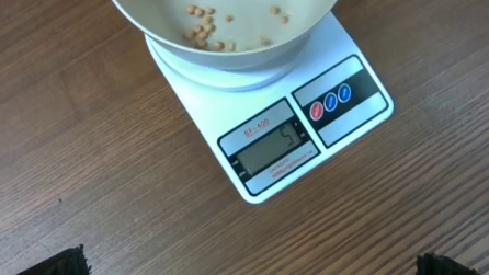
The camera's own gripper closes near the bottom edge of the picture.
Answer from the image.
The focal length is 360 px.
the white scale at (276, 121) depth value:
29cm
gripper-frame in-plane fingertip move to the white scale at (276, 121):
right 1cm, down 4cm
